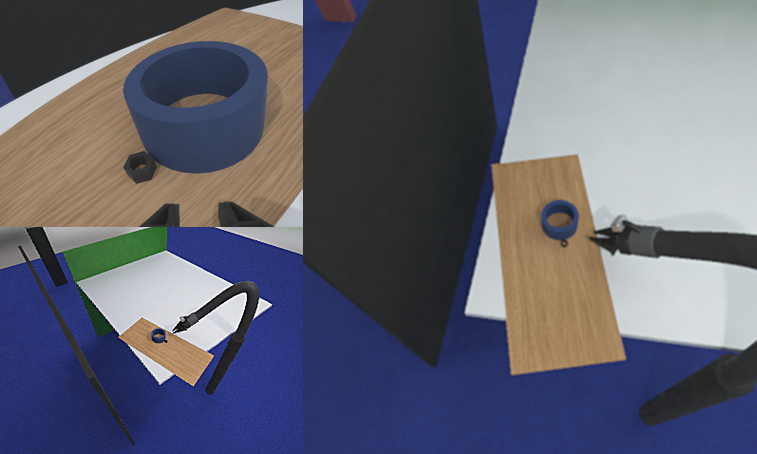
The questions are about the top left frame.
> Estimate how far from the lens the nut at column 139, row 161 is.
Depth: 179 millimeters.
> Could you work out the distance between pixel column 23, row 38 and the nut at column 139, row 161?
About 522 millimeters.
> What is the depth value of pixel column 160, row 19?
649 millimeters.
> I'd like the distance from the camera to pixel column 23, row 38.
That's 540 millimeters.
